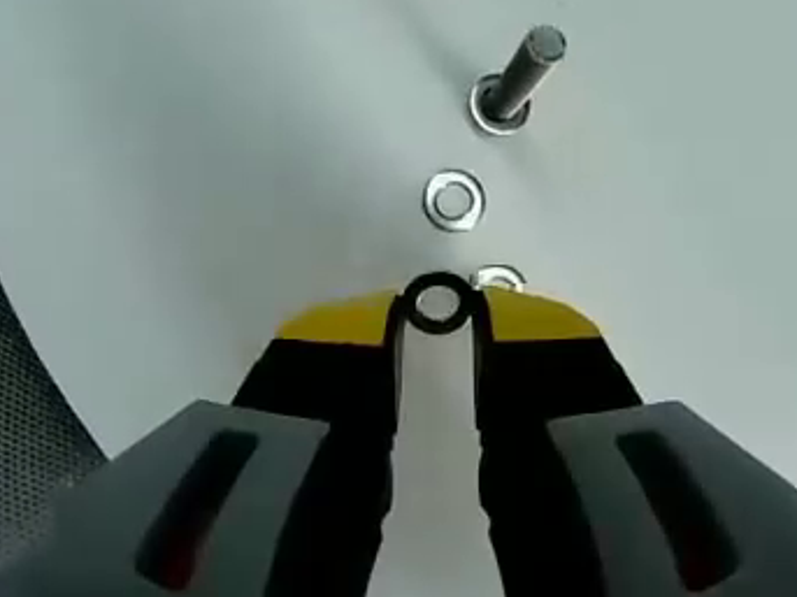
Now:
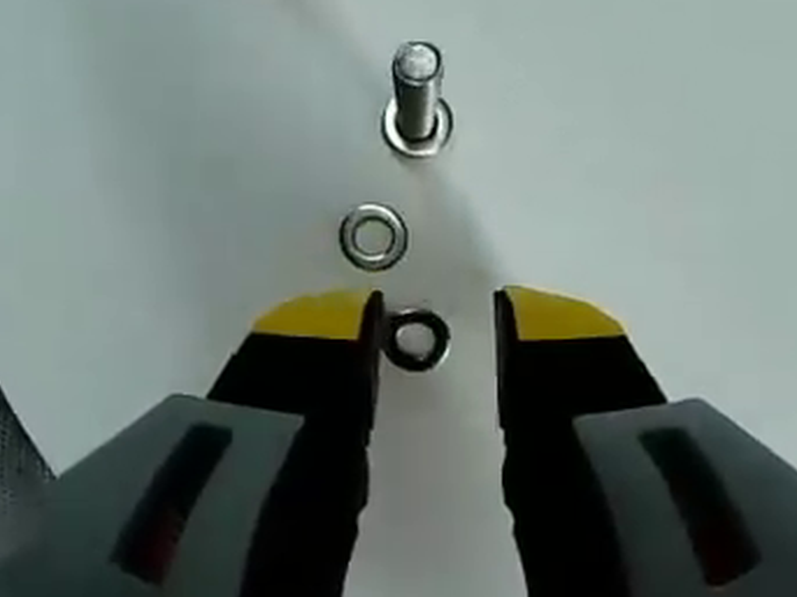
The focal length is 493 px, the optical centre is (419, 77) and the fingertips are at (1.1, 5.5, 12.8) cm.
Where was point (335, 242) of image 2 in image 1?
[416, 207]
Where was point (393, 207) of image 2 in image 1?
[474, 175]
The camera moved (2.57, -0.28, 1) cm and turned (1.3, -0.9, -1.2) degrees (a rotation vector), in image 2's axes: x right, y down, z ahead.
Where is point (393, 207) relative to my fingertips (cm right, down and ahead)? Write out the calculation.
Match in image 1: (474, 175)
Lens distortion: small
Without the rotation = (474, 175) rotated by (-1.3, 0.9, 1.2) degrees = (480, 188)
Disparity in x = 480 - 393 = 87 px
Pixels from centre = 480 - 419 = 61 px
Depth = (focal length * move right - pixels from centre * move ahead) / disparity = (493 * 2.57 - 61 * 1) / 87 = (1267.01 - 61) / 87 = 1206.01 / 87 = 13.9 cm
Right of the camera = (x - centre x) * depth / focal length = (393 - 419) * 13.9 / 493 = -0.7 cm
Down from the camera = (y - centre y) * depth / focal length = (207 - 77) * 13.9 / 493 = 3.7 cm
Offset = (right, down, depth) - fingertips = (-0.7, 3.7, 13.9) - (1.1, 5.5, 12.8) = (-1.8, -1.8, 1.1) cm
Is that point where the fingertips would close? maybe
